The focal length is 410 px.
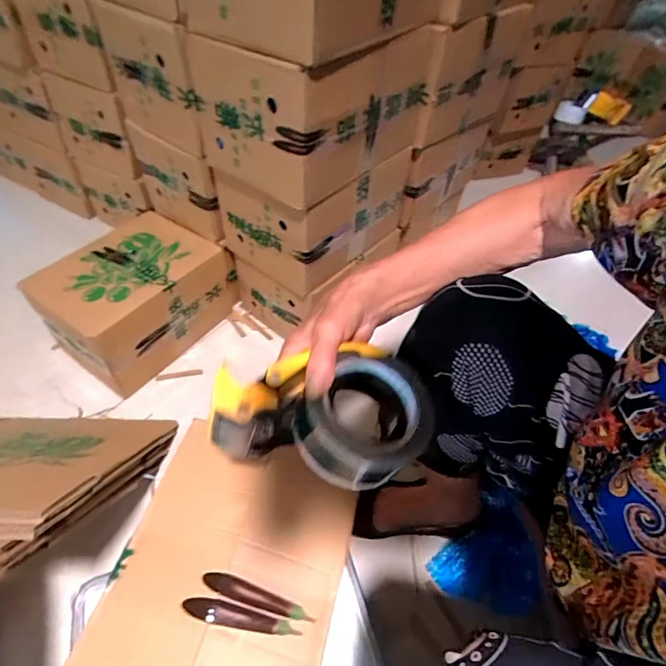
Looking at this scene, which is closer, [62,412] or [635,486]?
[635,486]

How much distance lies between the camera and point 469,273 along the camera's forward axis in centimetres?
39.8

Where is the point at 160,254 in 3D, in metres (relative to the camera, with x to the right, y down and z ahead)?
(-0.324, -0.149, 0.756)

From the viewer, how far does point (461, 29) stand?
634mm

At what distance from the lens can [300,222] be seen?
1.969 feet

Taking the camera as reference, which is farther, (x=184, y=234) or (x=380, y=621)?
(x=184, y=234)

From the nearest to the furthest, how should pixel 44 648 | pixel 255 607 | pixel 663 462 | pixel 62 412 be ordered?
1. pixel 663 462
2. pixel 255 607
3. pixel 44 648
4. pixel 62 412

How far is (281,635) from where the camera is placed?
12.19 inches

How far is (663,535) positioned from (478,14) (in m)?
0.744

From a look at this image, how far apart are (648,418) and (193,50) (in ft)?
2.075

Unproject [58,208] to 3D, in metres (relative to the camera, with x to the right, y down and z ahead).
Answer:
(-0.783, -0.355, 1.138)

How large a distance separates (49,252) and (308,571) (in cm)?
103.2

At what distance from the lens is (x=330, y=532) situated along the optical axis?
357 mm

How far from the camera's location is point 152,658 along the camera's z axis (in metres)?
0.294

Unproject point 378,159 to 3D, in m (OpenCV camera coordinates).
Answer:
(0.075, -0.289, 0.671)

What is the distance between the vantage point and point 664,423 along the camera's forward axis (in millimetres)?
269

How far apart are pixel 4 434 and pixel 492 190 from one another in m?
1.485

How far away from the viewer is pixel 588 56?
1774 millimetres

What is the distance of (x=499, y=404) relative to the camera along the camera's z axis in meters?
0.357

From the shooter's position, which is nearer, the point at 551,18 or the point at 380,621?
the point at 380,621

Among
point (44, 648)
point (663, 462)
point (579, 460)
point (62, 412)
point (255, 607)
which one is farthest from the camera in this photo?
point (62, 412)

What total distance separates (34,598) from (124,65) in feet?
2.624

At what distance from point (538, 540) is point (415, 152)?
2.171ft
